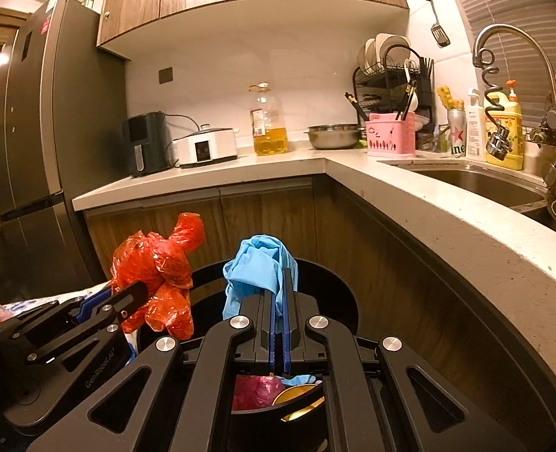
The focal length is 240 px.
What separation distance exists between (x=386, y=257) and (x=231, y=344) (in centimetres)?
38.1

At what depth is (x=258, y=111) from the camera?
938 millimetres

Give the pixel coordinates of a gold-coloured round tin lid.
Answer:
(291,394)

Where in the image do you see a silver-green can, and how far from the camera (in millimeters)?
[456,134], 611 millimeters

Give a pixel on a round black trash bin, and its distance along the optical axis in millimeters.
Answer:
(342, 301), 242 millimeters

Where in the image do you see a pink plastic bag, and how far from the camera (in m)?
(253,392), 0.253 m

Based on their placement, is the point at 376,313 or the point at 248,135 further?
the point at 248,135

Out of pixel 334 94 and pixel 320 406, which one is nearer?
pixel 320 406

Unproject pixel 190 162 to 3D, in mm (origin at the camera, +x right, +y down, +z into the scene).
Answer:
(-361, -260, 903)

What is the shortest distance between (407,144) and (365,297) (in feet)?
1.42

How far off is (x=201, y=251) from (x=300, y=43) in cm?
117.1

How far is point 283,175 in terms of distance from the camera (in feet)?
2.29

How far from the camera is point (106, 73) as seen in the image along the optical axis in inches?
31.07

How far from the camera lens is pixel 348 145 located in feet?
3.24

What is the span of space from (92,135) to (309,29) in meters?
1.26

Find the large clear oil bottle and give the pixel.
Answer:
(266,126)

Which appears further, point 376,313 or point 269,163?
point 269,163

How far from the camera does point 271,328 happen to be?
84 millimetres

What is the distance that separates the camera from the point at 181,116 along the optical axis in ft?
3.63

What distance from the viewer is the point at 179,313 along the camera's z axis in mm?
146

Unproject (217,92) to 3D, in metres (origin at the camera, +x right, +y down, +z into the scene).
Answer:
(-0.322, -0.706, 1.086)

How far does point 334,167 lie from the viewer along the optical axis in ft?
1.88
